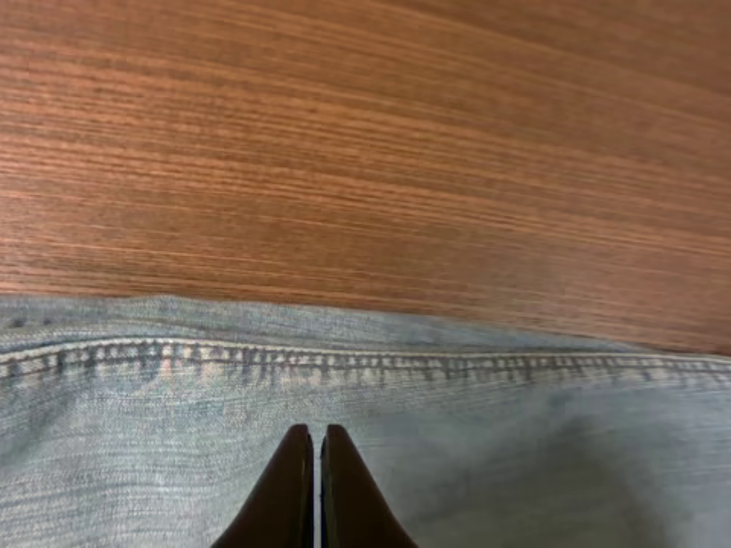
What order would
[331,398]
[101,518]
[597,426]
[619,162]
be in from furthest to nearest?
[619,162], [597,426], [331,398], [101,518]

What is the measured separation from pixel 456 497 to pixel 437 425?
0.03 metres

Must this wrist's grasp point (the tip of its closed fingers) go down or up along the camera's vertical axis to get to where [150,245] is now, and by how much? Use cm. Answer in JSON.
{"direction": "up", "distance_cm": 4.3}

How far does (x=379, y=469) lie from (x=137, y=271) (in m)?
0.10

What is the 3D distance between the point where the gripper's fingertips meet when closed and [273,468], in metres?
0.02

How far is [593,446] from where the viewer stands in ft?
0.62

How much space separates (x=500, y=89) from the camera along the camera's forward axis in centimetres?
19.8

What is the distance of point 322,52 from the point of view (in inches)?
6.94

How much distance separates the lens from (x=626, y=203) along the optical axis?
0.691ft

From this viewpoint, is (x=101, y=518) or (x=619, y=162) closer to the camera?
(x=101, y=518)

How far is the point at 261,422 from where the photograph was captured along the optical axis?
0.15m

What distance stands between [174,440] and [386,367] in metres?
0.07

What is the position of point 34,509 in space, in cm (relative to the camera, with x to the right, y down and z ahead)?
(-8.9, 6.3, 12.4)

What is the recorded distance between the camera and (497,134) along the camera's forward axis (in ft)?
0.64

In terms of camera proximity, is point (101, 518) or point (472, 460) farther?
point (472, 460)

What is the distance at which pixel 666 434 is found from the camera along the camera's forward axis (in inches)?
7.77

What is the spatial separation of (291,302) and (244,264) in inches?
0.79

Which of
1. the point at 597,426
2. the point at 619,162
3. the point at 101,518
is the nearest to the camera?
the point at 101,518

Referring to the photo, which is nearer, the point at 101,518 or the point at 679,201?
the point at 101,518

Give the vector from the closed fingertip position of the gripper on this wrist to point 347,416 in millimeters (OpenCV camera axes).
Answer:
(3, 13, 67)

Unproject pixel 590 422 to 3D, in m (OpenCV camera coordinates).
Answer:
(0.082, 0.055, 0.188)

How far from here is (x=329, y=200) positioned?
0.563 ft

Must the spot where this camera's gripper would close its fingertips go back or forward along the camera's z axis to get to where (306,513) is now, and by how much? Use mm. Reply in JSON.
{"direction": "back", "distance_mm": 24}

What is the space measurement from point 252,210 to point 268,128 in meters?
0.03

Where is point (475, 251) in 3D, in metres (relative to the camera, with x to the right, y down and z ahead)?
(0.040, -0.008, 0.187)

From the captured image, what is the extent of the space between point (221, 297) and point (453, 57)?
0.414 feet

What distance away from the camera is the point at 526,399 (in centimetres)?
18.1
